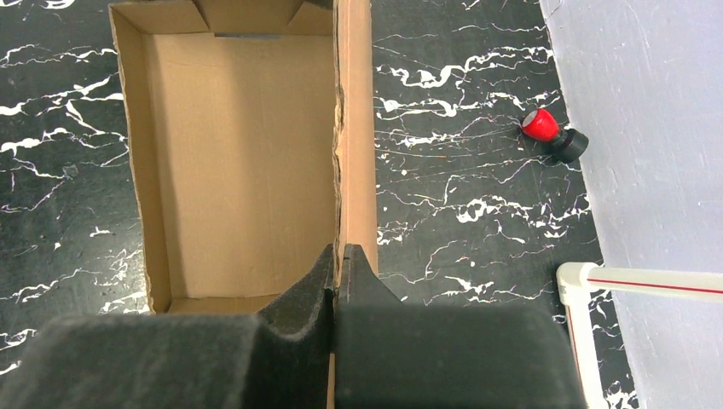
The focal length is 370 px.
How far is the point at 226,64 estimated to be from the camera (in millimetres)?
346

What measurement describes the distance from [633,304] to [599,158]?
0.195 meters

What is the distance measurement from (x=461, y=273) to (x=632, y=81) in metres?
0.296

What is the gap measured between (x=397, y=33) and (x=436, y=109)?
10.3cm

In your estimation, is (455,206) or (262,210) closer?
(262,210)

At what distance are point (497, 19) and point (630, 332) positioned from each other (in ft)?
1.479

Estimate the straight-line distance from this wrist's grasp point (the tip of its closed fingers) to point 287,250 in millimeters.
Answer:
226

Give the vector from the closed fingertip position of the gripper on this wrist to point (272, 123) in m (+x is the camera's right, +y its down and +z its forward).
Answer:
(-0.079, -0.100, 0.207)

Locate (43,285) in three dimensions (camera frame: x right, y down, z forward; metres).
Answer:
(-0.285, 0.069, 0.327)

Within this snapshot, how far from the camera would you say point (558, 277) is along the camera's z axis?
0.458 m

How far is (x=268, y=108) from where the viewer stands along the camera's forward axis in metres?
0.355

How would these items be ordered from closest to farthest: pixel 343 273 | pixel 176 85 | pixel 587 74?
1. pixel 343 273
2. pixel 176 85
3. pixel 587 74

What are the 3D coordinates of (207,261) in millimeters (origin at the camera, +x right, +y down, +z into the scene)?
(-148, 50, 352)

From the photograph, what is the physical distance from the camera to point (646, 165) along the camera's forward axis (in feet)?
1.392

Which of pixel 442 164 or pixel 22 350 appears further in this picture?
pixel 442 164

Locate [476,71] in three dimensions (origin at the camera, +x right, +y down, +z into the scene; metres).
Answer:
(0.145, -0.175, 0.469)

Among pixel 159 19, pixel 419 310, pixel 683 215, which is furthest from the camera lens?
pixel 683 215

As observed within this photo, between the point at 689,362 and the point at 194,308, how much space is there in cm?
55.1

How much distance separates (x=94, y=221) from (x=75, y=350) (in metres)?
0.385

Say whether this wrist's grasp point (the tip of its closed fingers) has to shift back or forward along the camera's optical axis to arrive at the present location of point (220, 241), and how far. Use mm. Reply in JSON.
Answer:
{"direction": "forward", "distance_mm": 204}

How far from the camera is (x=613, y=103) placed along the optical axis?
44.6 cm

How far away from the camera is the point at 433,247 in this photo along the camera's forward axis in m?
0.429

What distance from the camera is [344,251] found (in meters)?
0.127

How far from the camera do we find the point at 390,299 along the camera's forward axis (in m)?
0.087

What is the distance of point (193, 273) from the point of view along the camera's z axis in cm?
34.9

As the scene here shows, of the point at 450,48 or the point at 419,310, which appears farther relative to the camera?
the point at 450,48

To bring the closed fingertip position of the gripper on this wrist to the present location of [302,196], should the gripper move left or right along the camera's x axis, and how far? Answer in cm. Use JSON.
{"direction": "left", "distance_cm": 5.1}
